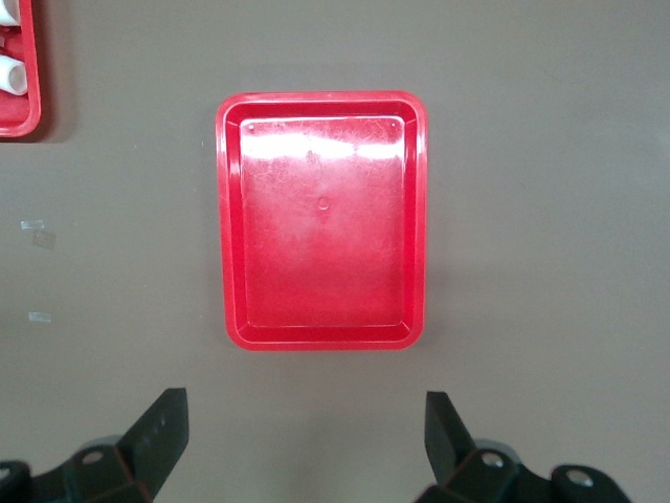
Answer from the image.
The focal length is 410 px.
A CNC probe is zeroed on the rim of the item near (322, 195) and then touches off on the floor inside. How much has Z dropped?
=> 3 centimetres
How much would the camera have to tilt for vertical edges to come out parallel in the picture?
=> 82 deg
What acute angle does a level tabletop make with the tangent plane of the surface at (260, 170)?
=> 0 deg
